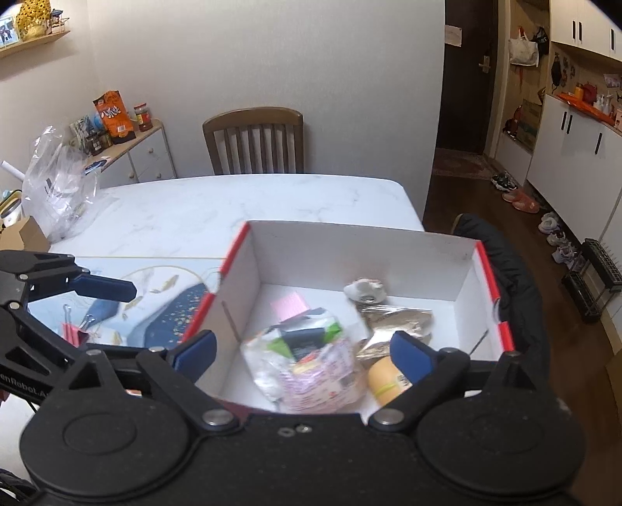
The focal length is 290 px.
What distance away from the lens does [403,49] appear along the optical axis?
2.841 ft

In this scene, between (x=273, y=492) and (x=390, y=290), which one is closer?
(x=273, y=492)

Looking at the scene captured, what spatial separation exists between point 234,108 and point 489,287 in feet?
4.04

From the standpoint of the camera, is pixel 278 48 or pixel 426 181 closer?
pixel 278 48

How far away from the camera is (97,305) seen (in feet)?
1.28

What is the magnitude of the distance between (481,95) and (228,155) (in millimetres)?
2522

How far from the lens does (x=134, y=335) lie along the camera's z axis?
350 millimetres

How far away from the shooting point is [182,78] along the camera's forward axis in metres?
1.01

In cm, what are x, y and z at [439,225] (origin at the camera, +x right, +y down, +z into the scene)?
(86.9, -26.1, 171.1)

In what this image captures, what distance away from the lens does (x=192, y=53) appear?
928mm

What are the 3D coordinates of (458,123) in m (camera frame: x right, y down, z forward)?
(1.527, -1.415, 2.323)

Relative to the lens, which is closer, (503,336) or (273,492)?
(273,492)

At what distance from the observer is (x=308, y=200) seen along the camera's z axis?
1.848 feet

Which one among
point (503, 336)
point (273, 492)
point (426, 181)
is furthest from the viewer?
point (426, 181)

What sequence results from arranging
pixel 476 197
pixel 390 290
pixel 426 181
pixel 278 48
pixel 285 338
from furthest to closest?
1. pixel 476 197
2. pixel 426 181
3. pixel 278 48
4. pixel 390 290
5. pixel 285 338

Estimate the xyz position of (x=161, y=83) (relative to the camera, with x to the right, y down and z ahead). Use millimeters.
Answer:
(-660, -842, 1021)

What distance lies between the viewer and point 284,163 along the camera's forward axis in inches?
49.24

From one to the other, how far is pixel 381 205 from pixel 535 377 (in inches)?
19.97

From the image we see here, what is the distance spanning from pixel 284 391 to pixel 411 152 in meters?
1.24

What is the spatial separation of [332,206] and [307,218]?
6.1 centimetres

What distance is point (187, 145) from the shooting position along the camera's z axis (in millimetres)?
1256

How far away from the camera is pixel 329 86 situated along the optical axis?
1023 millimetres

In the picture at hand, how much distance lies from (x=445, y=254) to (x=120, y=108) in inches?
51.37
